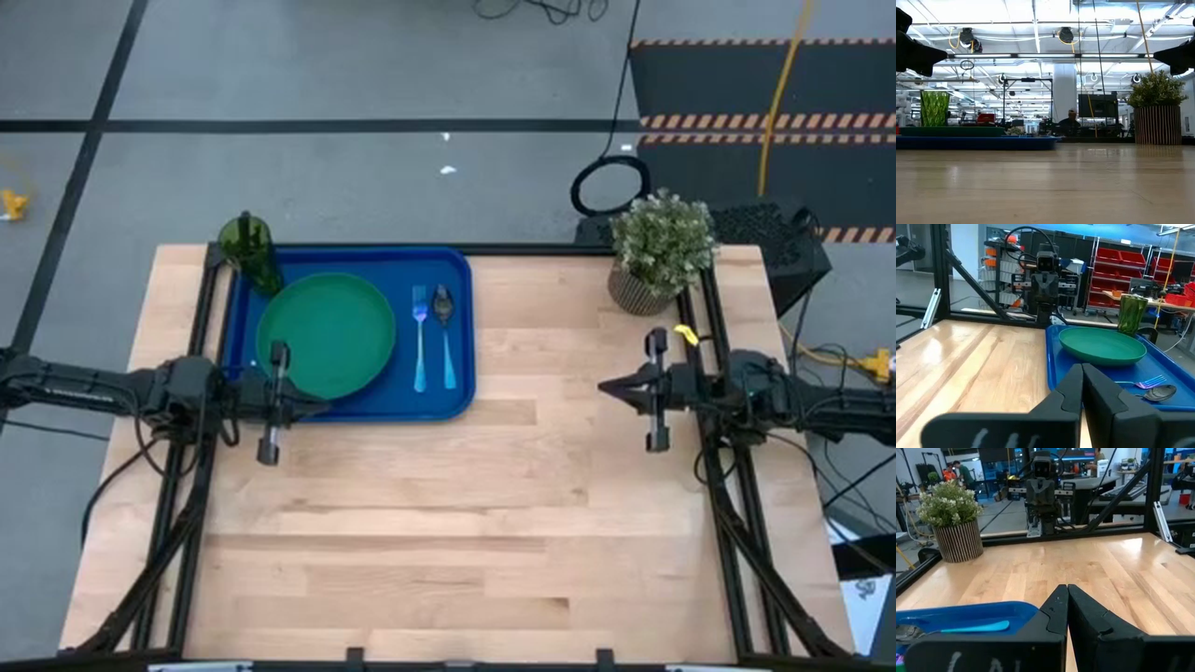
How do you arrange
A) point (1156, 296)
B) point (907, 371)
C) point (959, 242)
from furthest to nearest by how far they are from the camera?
point (959, 242)
point (1156, 296)
point (907, 371)

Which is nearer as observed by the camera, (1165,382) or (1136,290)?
(1165,382)

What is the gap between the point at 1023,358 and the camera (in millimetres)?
515

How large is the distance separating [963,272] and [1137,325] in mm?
613

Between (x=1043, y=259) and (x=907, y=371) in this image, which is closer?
(x=907, y=371)

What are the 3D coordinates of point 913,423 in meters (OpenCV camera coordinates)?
(-0.185, 0.124, 0.297)

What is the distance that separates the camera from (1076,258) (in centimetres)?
386.3

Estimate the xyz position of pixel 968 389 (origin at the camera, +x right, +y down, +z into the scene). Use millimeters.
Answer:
(-140, 98, 380)

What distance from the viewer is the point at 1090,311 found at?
3822 mm

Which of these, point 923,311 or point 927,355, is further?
point 923,311

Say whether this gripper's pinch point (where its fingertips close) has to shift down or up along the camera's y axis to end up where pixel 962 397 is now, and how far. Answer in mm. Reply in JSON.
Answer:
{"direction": "down", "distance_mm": 87}

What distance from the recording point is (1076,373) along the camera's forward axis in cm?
8.9

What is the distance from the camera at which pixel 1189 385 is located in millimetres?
436

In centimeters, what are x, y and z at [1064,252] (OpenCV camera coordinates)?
(37.1, -158.9, 381.6)

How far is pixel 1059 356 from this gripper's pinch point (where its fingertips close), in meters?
0.43

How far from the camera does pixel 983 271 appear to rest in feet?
8.68

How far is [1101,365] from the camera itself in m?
0.47

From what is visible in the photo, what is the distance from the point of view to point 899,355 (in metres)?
0.47

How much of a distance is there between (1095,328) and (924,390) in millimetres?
501

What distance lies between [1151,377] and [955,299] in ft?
12.11

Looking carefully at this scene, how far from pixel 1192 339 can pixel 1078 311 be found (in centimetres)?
197.9

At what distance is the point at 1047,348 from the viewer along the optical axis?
53.0 cm

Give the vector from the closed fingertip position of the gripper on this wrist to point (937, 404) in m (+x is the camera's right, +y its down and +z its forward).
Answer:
(-0.192, 0.091, 0.228)

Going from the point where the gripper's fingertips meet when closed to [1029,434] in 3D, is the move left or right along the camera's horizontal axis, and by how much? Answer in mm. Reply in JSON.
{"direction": "left", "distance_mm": 22}

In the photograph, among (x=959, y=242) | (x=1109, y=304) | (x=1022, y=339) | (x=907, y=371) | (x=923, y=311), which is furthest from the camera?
(x=959, y=242)

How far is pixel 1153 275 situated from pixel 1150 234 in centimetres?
103.9

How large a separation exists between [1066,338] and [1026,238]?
3.63 m
